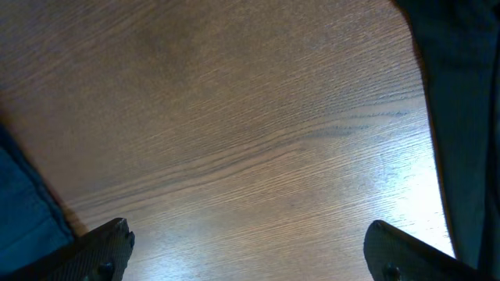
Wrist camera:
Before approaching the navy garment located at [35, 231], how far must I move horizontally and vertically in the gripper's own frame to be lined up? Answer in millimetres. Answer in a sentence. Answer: Move the gripper 282 mm to the left and 177 mm down.
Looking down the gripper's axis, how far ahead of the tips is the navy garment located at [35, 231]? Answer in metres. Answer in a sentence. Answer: To be level with the navy garment located at [35, 231], the gripper must still advance 0.178 m.
